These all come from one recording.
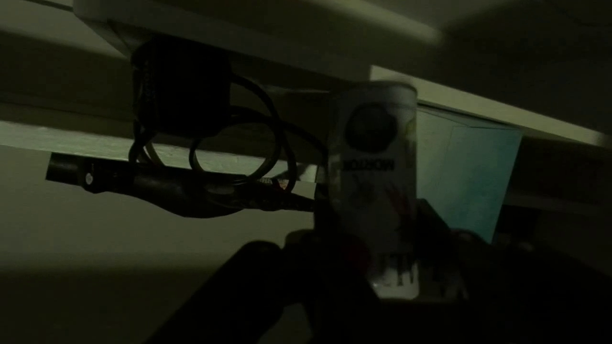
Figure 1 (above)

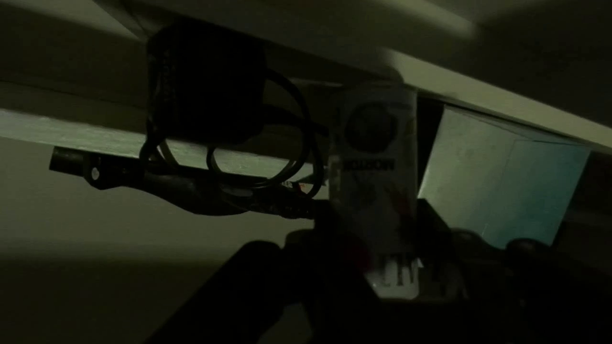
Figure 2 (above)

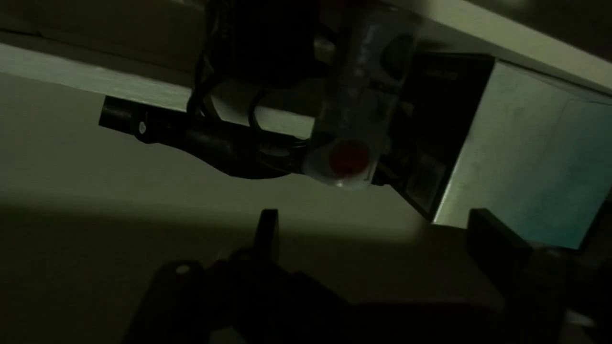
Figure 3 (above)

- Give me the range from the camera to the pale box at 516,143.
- 223 mm
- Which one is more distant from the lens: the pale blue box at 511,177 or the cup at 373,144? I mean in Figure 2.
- the pale blue box
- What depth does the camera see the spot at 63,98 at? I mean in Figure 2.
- 375 mm
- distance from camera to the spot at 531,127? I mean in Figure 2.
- 230 mm
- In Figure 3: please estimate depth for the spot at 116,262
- 585 mm
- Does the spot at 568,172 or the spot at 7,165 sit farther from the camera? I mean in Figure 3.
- the spot at 7,165
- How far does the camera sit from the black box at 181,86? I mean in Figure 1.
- 178 mm
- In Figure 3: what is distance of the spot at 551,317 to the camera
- 81 mm
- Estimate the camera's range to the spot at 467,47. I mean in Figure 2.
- 641 mm
